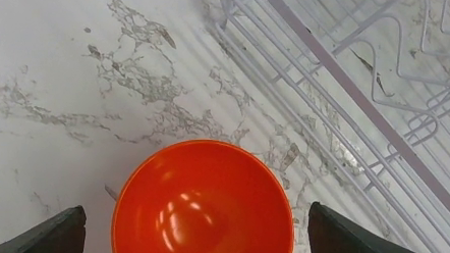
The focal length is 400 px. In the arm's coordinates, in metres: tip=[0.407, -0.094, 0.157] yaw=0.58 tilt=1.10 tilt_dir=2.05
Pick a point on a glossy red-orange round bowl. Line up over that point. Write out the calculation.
Glossy red-orange round bowl: pixel (202, 231)
Spot straight below the gripper: (164, 232)
Error right in the picture ≈ 0.026 m
Error up in the picture ≈ 0.001 m
Picture right, in the arm's axes = (cos(yaw), sin(yaw)) = (cos(0.58), sin(0.58)) = (0.836, 0.548)
Picture up, in the arm's axes = (-sin(yaw), cos(yaw)) = (-0.548, 0.836)
Move = error right × picture right + error up × picture up = 0.026 × (0.836, 0.548) + 0.001 × (-0.548, 0.836) = (0.021, 0.015) m
Goal = tip + move = (0.407, -0.094) + (0.021, 0.015) = (0.428, -0.079) m
Length of the move = √(0.021² + 0.015²) = 0.026 m
Lined up to begin with (within 0.02 m)? 0.026 ≥ 0.02, so no
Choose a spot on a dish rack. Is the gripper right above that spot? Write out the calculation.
Dish rack: pixel (376, 27)
Spot straight below the gripper: (164, 232)
Error right in the picture ≈ 0.196 m
Error up in the picture ≈ 0.190 m
Picture right, in the arm's axes = (cos(yaw), sin(yaw)) = (cos(0.58), sin(0.58)) = (0.836, 0.548)
Picture up, in the arm's axes = (-sin(yaw), cos(yaw)) = (-0.548, 0.836)
Move = error right × picture right + error up × picture up = 0.196 × (0.836, 0.548) + 0.190 × (-0.548, 0.836) = (0.060, 0.266) m
Goal = tip + move = (0.407, -0.094) + (0.060, 0.266) = (0.467, 0.172) m
Length of the move = √(0.060² + 0.266²) = 0.273 m
Lined up (within 0.02 m)? 0.273 ≥ 0.02, so no
